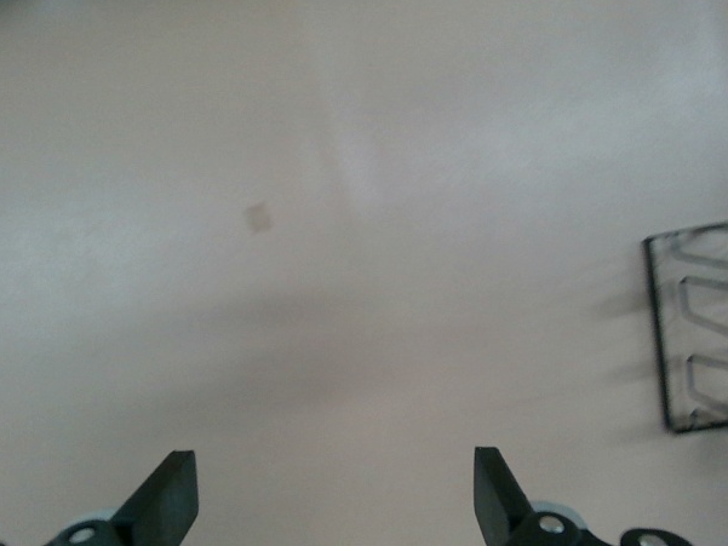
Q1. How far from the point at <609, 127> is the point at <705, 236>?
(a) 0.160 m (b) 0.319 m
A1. (a)

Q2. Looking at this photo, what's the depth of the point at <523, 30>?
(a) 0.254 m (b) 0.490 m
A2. (b)

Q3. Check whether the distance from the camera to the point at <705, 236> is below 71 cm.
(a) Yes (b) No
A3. (a)

